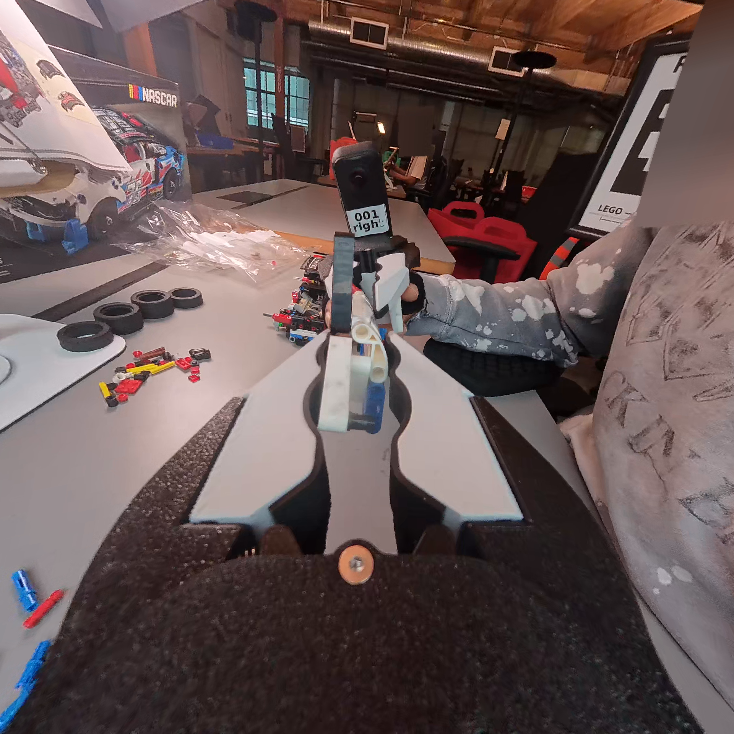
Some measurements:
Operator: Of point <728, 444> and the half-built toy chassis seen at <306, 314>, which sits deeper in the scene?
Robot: The half-built toy chassis seen at <306, 314>
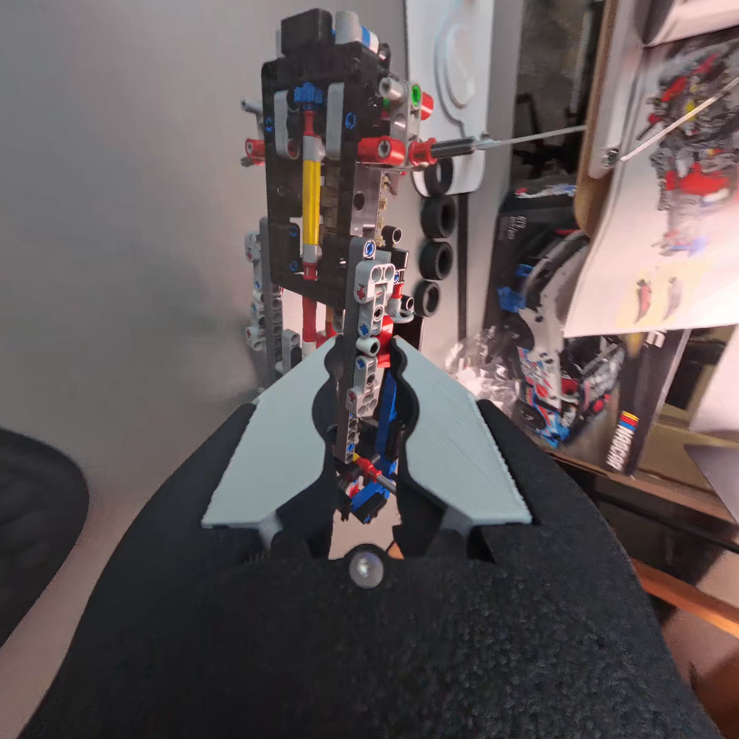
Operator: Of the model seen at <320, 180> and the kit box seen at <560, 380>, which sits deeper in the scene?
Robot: The kit box
